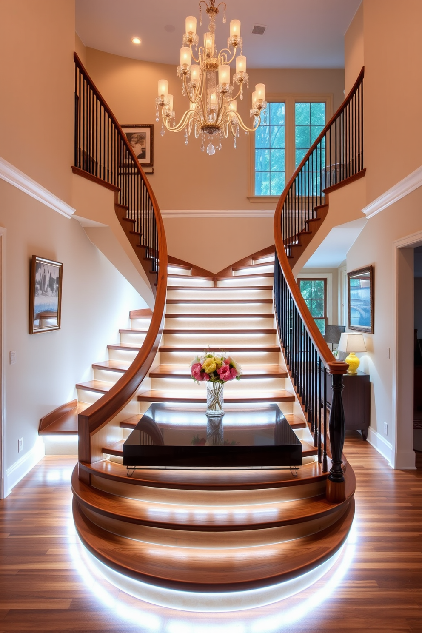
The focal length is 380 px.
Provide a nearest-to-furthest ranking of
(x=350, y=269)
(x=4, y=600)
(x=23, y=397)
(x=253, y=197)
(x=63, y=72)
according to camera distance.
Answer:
(x=4, y=600)
(x=23, y=397)
(x=63, y=72)
(x=350, y=269)
(x=253, y=197)

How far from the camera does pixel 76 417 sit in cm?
434

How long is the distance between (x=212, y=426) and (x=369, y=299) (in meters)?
2.79

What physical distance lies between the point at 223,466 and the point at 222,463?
0.11ft

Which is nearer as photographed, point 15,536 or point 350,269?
point 15,536

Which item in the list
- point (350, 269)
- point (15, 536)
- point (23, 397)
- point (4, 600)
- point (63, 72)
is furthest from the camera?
point (350, 269)

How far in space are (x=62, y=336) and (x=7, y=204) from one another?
1.64 m

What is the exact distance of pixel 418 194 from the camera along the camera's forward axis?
11.4ft

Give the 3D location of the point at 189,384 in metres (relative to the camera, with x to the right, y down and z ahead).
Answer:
(-0.21, 0.68, 3.79)

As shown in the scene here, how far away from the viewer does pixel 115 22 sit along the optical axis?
587cm

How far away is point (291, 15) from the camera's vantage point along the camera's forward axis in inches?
222

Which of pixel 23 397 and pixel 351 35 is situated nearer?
pixel 23 397

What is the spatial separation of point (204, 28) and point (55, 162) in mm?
3791

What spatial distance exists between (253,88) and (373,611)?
7.54m

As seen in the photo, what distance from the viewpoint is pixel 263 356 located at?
4.15 metres

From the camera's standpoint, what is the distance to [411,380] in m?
3.96

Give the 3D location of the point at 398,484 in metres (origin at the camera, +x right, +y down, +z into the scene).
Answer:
(1.74, 1.56, 3.54)

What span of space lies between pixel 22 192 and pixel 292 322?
2807 mm

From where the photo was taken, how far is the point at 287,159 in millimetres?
6984

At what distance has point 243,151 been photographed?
695 cm

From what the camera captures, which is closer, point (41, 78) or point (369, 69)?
point (41, 78)

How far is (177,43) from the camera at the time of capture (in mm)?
6359

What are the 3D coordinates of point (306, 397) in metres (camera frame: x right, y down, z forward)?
(0.85, 0.72, 3.39)
